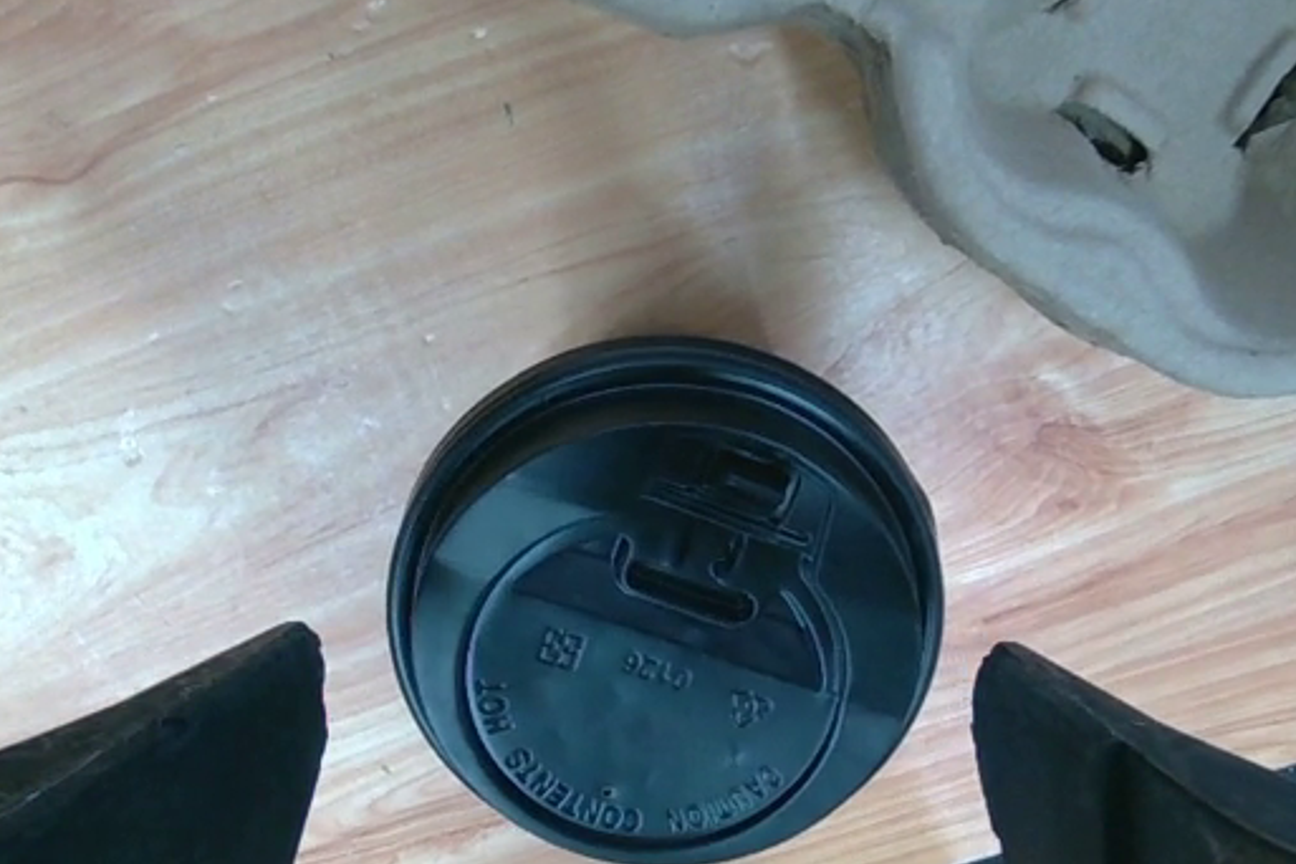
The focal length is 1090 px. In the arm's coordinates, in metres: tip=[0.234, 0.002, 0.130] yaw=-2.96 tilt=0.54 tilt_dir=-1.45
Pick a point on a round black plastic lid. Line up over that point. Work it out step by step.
Round black plastic lid: at (665, 602)
Where the gripper would land: (647, 603)
Error right in the image ≈ 0.003 m
Error up in the image ≈ -0.001 m
Image right, in the arm's axes = (cos(yaw), sin(yaw)) = (cos(-2.96), sin(-2.96)) = (-0.984, -0.181)
Image up, in the arm's axes = (-sin(yaw), cos(yaw)) = (0.181, -0.984)
Move = error right × image right + error up × image up = 0.003 × (-0.984, -0.181) + (-0.001) × (0.181, -0.984) = (-0.003, 0.000) m
Goal = tip + move = (0.234, 0.002) + (-0.003, 0.000) = (0.231, 0.002) m
Length of the move = √((-0.003)² + 0.000²) = 0.003 m
Already lined up (within 0.02 m)? 0.003 < 0.02, so yes
